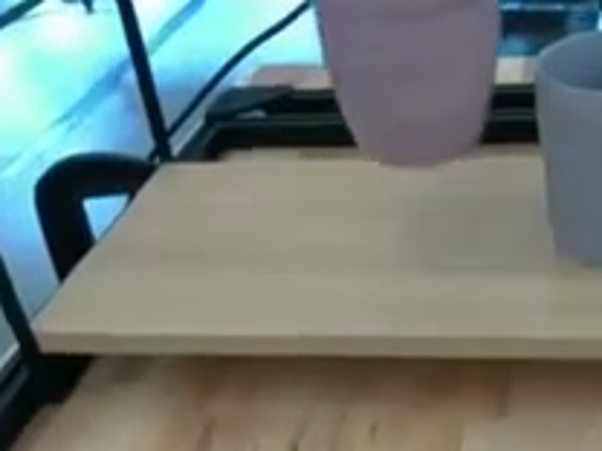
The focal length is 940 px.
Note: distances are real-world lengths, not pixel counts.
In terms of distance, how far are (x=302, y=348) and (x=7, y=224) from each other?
2243mm

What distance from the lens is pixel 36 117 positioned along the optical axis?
10.560 ft

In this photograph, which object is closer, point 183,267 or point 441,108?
point 441,108

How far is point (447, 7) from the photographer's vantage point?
408 mm

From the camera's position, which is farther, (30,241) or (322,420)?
(30,241)

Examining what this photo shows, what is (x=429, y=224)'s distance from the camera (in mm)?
532

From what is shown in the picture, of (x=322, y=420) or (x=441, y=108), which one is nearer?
(x=441, y=108)

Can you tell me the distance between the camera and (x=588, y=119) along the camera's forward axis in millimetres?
420

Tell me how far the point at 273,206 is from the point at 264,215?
0.012 m

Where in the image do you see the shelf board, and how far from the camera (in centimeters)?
(438, 284), 47.4 centimeters

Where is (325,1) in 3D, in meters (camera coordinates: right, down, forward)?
(0.013, -0.096, 0.426)

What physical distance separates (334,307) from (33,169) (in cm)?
250.7

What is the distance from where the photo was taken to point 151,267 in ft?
1.749

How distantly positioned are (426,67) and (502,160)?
188 millimetres

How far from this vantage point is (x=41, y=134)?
10.121 feet

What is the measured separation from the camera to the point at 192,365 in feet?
1.721

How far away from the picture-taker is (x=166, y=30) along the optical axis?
3.722m

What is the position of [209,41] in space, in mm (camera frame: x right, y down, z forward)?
(-303, -638, 3520)
